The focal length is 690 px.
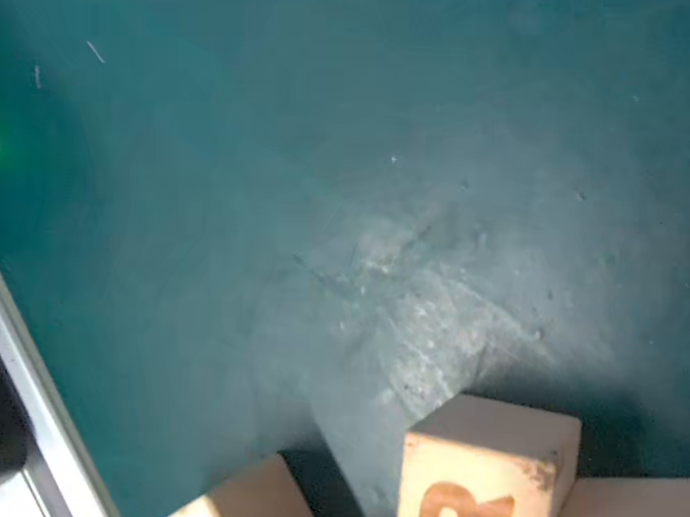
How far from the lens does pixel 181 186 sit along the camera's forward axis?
0.19 meters

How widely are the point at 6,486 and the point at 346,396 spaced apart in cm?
11.1

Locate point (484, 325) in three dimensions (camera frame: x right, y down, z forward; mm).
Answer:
(32, 14, 154)

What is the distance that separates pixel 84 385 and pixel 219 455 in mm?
43

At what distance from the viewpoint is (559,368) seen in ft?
0.48

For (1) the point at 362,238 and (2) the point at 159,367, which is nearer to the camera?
(1) the point at 362,238

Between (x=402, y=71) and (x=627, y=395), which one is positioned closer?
(x=627, y=395)

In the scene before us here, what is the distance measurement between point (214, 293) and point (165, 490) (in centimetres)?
5.2

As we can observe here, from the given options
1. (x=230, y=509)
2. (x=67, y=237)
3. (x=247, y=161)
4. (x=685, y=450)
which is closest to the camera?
(x=685, y=450)

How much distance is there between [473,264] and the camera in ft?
0.51

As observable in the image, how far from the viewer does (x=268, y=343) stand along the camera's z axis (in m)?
0.18

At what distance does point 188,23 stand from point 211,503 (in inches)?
4.20

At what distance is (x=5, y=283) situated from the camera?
21.7cm

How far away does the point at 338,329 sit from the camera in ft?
0.56

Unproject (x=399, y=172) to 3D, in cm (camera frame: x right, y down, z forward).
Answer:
(1.4, -1.8, 16.3)

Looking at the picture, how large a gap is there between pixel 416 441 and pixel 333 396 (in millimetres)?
43

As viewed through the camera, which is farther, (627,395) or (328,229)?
(328,229)

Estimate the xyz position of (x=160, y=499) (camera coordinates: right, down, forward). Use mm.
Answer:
(-47, 61, 196)

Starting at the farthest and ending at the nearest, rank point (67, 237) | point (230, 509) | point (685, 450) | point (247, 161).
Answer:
point (67, 237), point (247, 161), point (230, 509), point (685, 450)

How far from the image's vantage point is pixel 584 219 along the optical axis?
0.470 ft

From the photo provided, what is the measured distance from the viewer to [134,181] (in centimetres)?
19.6

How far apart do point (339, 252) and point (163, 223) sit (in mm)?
49

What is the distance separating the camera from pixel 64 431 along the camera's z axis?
0.689ft
